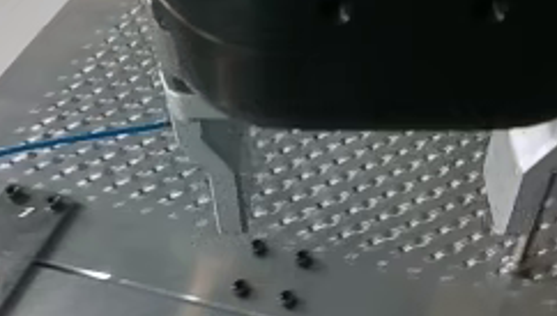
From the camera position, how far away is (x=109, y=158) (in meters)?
0.504

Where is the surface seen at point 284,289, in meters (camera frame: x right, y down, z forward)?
(0.003, 0.079, 0.420)

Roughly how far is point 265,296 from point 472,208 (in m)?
0.148

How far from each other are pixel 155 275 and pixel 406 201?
16.8 cm

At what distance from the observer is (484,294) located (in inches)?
16.07

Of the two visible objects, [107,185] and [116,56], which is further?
[116,56]

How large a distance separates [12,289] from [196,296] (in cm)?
11.1

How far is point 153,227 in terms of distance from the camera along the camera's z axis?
18.09 inches

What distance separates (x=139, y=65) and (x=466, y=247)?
300 millimetres

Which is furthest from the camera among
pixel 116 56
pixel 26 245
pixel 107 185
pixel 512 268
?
pixel 116 56

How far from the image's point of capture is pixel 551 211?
447mm

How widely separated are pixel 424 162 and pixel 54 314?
25.8 centimetres

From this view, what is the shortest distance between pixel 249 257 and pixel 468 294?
0.443ft

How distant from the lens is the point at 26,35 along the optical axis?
1.788 meters

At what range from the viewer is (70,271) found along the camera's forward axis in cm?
44.1

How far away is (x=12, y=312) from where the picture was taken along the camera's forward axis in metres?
0.423

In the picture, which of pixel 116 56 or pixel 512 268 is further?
pixel 116 56

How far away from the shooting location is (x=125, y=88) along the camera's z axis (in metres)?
0.556

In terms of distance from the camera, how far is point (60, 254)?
17.71 inches

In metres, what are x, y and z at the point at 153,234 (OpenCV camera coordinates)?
(-0.081, 0.049, 0.455)

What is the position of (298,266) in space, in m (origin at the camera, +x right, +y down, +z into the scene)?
(0.012, 0.067, 0.431)

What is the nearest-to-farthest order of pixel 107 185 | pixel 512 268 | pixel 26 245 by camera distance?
pixel 512 268 < pixel 26 245 < pixel 107 185

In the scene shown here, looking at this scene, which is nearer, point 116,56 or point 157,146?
point 157,146
